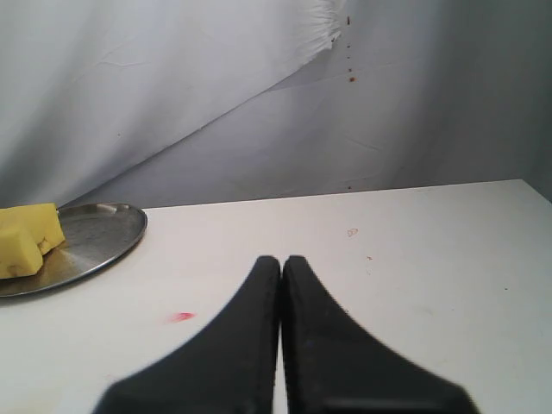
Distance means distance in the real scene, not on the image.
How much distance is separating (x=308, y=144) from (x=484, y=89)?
1.131 feet

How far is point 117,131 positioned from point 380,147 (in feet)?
1.757

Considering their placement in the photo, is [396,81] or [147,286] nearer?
[147,286]

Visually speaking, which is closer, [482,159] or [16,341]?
[16,341]

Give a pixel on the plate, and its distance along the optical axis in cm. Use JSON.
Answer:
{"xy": [87, 237], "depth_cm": 66.3}

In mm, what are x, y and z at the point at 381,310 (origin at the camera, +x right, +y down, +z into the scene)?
(111, 124, 443)

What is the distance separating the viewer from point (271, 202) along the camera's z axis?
0.716 m

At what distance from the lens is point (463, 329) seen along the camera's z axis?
40.7cm

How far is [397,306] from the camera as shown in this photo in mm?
445

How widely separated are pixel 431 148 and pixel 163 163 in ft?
1.826

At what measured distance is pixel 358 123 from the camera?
0.854 meters

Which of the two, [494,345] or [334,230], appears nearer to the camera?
[494,345]

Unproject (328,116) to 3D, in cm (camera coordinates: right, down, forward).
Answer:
(10.7, -14.7, 85.1)

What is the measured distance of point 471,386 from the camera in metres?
0.348

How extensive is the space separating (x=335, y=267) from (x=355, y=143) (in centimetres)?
41.0

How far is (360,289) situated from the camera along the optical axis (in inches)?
18.76

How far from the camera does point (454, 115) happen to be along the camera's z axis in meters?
0.830

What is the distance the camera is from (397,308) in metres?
0.442
